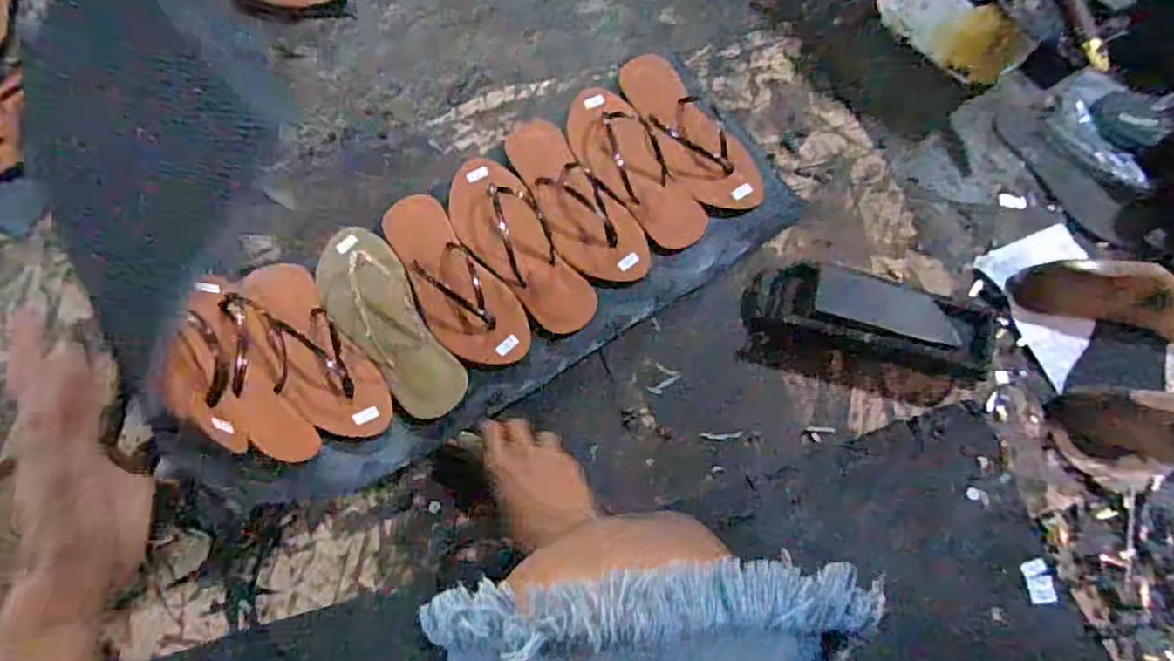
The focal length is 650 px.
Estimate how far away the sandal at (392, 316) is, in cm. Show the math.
Edge pixels: (332, 236), (442, 417)
Actual size ≈ 22.9 cm
Apparent size = sqrt((442 - 332)^2 + (417 - 236)^2) = 212 px
Depth = focal length * actual size / apparent size = 650 * 22.9 / 212 = 70.2 cm
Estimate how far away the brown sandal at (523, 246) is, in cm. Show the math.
Edge pixels: (461, 166), (573, 333)
Actual size ≈ 22.6 cm
Apparent size = sqrt((573 - 461)^2 + (333 - 166)^2) = 201 px
Depth = focal length * actual size / apparent size = 650 * 22.6 / 201 = 73.1 cm
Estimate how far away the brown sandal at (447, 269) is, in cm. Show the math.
Edge pixels: (389, 209), (515, 363)
Actual size ≈ 21.9 cm
Apparent size = sqrt((515 - 389)^2 + (363 - 209)^2) = 199 px
Depth = focal length * actual size / apparent size = 650 * 21.9 / 199 = 71.5 cm
